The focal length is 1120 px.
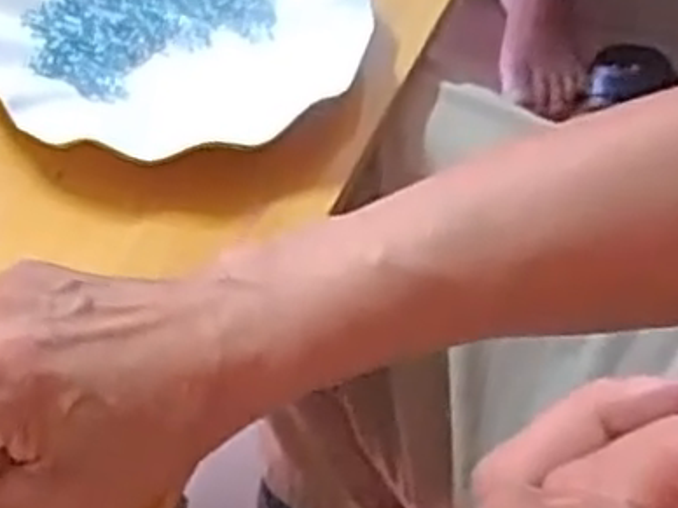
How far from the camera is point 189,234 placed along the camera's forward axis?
0.47 m

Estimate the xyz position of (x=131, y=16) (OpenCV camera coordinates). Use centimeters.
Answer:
(-9.9, -11.4, 52.7)

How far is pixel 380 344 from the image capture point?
14.83 inches

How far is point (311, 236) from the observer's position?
385mm

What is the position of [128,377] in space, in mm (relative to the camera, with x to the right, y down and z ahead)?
(-64, 38, 338)

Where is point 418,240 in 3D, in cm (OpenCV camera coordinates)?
(2.4, -0.5, 37.5)

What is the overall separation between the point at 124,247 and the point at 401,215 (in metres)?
0.14

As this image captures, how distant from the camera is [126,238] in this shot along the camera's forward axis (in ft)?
1.54

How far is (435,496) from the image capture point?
53.9 centimetres

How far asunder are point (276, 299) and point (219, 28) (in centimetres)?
21.0

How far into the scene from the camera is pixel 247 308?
36.5 cm

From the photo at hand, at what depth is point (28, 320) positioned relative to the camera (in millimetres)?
333

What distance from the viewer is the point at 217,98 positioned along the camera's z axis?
0.50 meters

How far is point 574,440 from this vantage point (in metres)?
0.26

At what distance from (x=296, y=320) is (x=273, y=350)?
0.47 inches

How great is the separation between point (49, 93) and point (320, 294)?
193 millimetres
